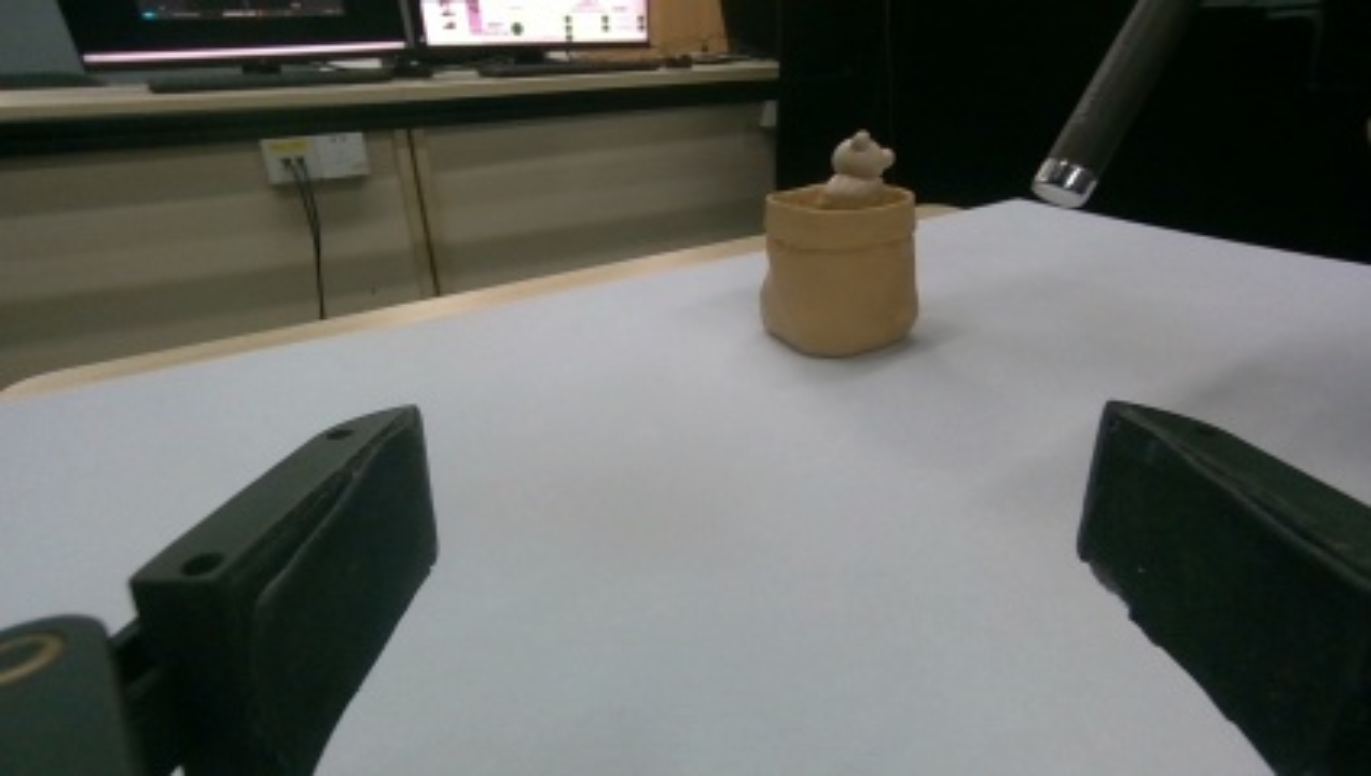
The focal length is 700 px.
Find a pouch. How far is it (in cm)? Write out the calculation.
Position in the image: (842, 269)
Edges: (771, 269), (916, 269)
Size in pixels = 916 - 771 = 145 px
Actual size ≈ 7.6 cm
Depth = focal length · actual size / size in pixels = 700 · 7.6 / 145 = 36.7 cm
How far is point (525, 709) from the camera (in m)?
0.183
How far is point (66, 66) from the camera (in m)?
1.407
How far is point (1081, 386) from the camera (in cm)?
33.7
